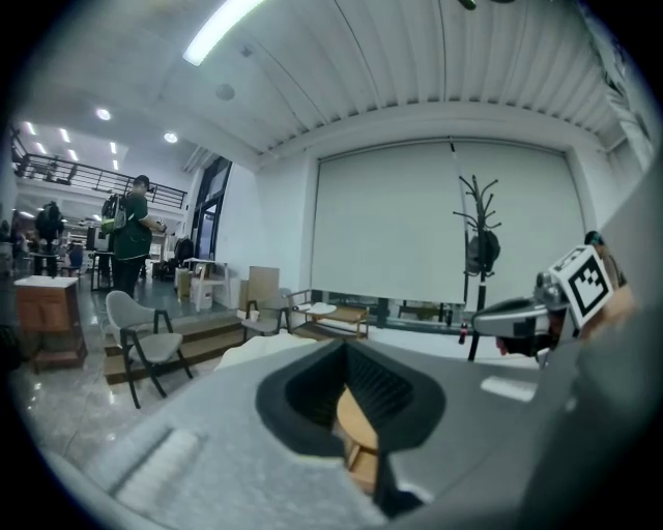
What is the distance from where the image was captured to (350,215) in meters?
1.79

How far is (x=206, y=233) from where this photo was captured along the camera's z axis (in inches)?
151.87

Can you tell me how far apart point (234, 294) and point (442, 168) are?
3295 millimetres

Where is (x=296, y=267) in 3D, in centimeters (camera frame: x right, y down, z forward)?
(-52.6, 8.7, 182.3)

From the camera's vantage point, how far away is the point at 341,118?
156.5cm

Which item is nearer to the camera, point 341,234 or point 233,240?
point 341,234

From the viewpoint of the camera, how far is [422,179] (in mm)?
1456

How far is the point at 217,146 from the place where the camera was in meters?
1.57

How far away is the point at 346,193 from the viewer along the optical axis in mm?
1827

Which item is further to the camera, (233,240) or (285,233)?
(233,240)

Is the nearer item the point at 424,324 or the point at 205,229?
the point at 424,324

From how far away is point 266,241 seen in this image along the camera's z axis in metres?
2.10

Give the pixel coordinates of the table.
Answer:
(358, 427)

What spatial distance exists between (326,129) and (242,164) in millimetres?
1479

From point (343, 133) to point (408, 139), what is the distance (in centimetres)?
78.3

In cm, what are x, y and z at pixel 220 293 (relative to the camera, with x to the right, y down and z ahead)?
(-205.2, 56.5, 224.7)

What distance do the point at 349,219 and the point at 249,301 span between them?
4.872ft

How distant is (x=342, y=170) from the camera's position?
186.8cm
